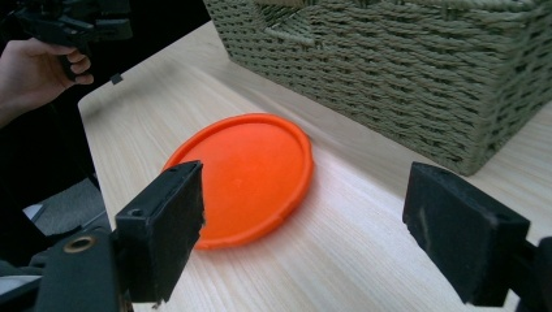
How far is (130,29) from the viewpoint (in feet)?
1.290

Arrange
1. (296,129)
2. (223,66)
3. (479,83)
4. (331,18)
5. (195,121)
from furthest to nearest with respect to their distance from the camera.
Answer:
(223,66), (195,121), (296,129), (331,18), (479,83)

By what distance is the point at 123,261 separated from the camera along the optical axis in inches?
2.49

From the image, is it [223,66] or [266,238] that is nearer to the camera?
[266,238]

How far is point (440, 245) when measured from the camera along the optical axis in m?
0.081

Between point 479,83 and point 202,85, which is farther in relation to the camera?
point 202,85

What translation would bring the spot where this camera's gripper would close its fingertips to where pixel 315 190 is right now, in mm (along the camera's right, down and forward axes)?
(25, 22, 124)

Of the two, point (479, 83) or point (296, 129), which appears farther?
point (296, 129)

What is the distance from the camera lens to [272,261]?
0.206m

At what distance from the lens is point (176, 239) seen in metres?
0.077

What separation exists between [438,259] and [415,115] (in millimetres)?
147

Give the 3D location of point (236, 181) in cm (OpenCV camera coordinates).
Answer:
(-3.7, 2.4, 26.5)

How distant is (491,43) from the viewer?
139 millimetres

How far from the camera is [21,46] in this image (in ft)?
1.233

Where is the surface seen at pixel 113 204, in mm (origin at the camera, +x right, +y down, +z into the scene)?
(-178, 54, 309)

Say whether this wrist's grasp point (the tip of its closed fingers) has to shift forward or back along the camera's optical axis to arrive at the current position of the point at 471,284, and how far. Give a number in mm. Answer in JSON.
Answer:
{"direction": "back", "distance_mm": 43}

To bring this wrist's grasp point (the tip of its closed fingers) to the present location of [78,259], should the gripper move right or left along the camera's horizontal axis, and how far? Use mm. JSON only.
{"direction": "left", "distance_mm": 48}

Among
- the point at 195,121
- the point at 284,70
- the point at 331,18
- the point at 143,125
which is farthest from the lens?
the point at 143,125

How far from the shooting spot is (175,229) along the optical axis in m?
0.076

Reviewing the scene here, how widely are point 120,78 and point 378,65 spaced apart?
53.3 cm

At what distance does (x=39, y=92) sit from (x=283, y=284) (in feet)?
1.524

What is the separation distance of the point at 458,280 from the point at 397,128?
0.559ft

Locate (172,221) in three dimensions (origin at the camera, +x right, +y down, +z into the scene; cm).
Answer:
(-2.7, 1.7, 7.4)

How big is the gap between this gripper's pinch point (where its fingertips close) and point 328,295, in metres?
0.109

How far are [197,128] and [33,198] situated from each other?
1333 mm

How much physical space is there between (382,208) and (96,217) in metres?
1.484

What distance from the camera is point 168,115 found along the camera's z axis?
405 mm
